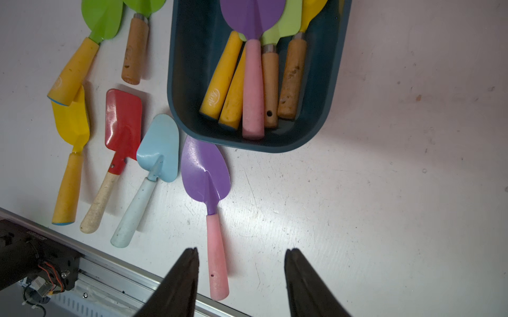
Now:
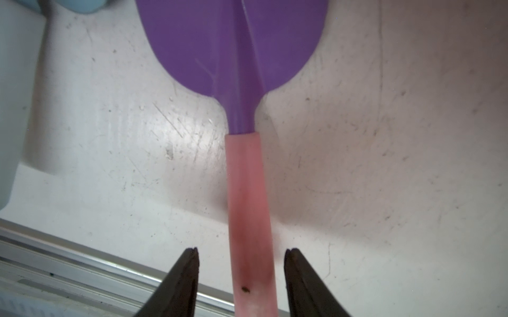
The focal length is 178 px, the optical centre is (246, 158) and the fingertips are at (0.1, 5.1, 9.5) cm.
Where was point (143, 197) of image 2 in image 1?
[176, 242]
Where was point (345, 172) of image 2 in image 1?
[252, 227]
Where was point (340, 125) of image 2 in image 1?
[245, 210]
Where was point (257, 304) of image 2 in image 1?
[216, 283]
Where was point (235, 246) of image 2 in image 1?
[209, 257]
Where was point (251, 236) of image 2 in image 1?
[213, 251]
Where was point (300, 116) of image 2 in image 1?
[232, 207]
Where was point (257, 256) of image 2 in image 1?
[216, 261]
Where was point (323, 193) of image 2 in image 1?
[246, 237]
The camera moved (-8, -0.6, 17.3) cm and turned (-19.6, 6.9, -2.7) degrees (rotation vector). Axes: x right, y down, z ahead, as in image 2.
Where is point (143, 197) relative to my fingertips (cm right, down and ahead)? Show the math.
Match in image 1: (176, 242)
Lens distortion: small, but non-square pixels can throw off triangulation
Depth by eye: about 11.7 cm
Right of the camera: about -6.7 cm
Down from the camera: about 2.4 cm
Offset = (right, down, depth) - fingertips = (-6.7, 2.4, 11.7) - (0.1, 5.1, 9.5) = (-6.8, -2.7, 2.2) cm
Between the fingers? no
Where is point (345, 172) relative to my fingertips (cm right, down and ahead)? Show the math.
Match in image 1: (252, 227)
Lens distortion: small
Without the rotation = (252, 227) rotated by (19.6, -6.9, 2.7) degrees = (229, 163)
Parallax in x = 229 - 345 = -116 px
Pixels from centre = 229 - 246 = -17 px
Depth = (focal length * move right - pixels from centre * move ahead) / parallax = (178 * (-8) - (-17) * 17.3) / (-116) = (-1424 - (-294.1)) / (-116) = -1129.9 / (-116) = 9.7 cm
Right of the camera = (x - centre x) * depth / focal length = (345 - 246) * 9.7 / 178 = 5.4 cm
Down from the camera = (y - centre y) * depth / focal length = (172 - 158) * 9.7 / 178 = 0.8 cm
Offset = (right, down, depth) - fingertips = (5.4, 0.8, 9.7) - (0.1, 5.1, 9.5) = (5.3, -4.3, 0.2) cm
Between the fingers? no
